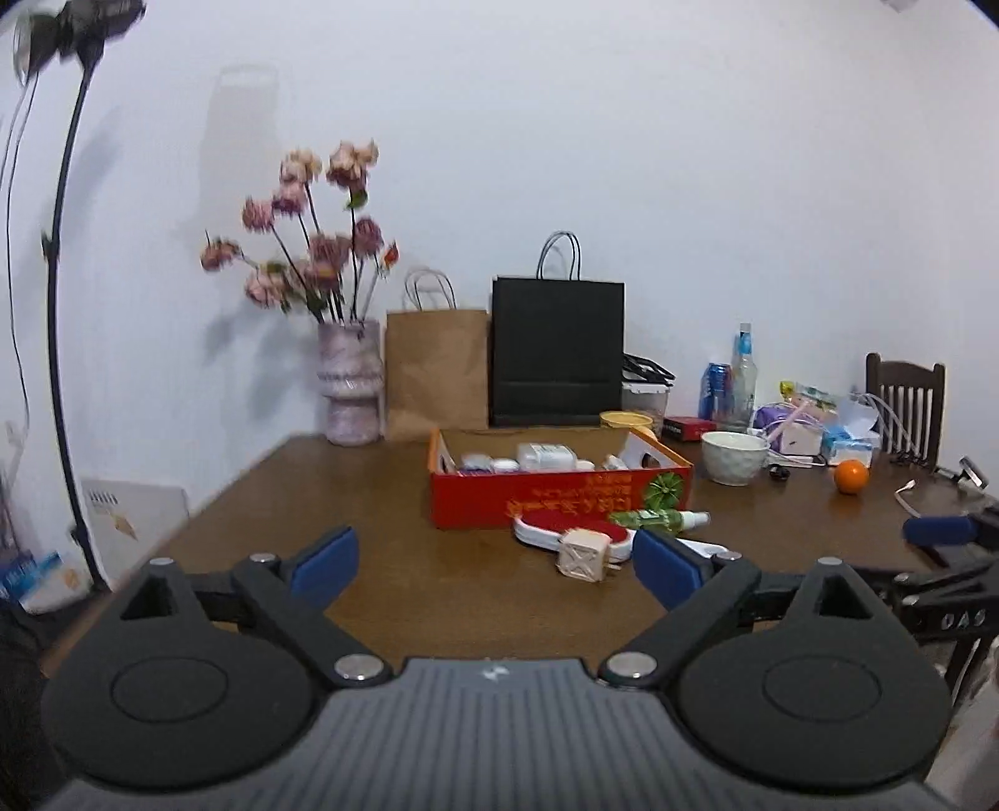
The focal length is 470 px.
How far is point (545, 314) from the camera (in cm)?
87.4
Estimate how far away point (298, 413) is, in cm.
98.6
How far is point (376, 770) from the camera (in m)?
0.039
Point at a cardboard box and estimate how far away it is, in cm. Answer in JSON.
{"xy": [491, 500], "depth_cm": 53.7}
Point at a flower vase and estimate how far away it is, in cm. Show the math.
Location: (351, 375)
Edges: (319, 385), (383, 381)
Size in pixels = √((383 − 319)² + (385 − 381)²) = 64 px
Real size ≈ 12.7 cm
Depth = focal length × real size ÷ size in pixels = 470 × 12.7 ÷ 64 = 93.3 cm
